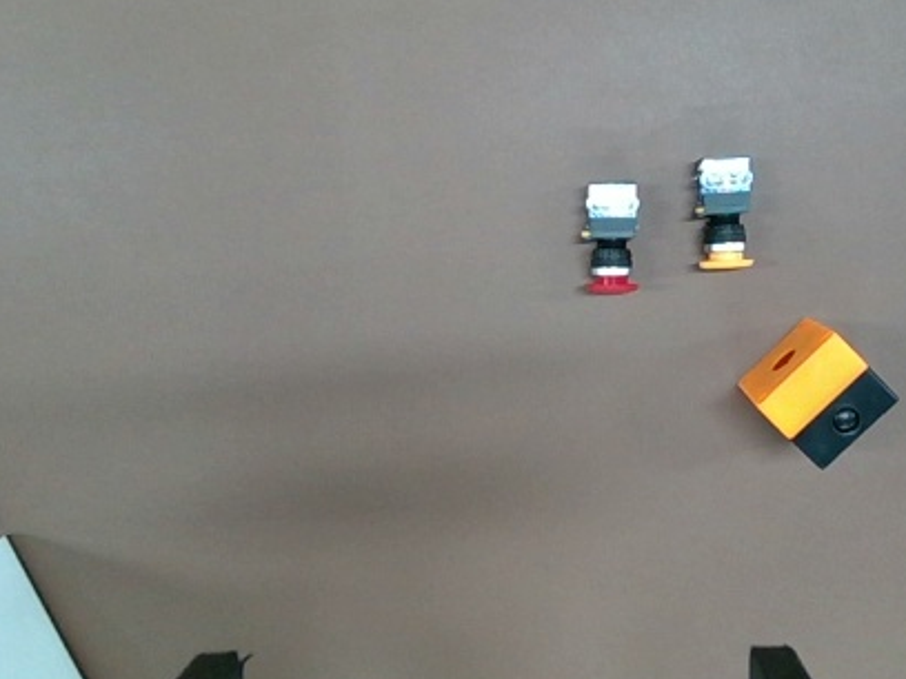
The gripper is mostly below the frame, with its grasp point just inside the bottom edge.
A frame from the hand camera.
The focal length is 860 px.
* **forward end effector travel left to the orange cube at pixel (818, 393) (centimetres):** 40.5
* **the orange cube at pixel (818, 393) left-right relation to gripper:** right
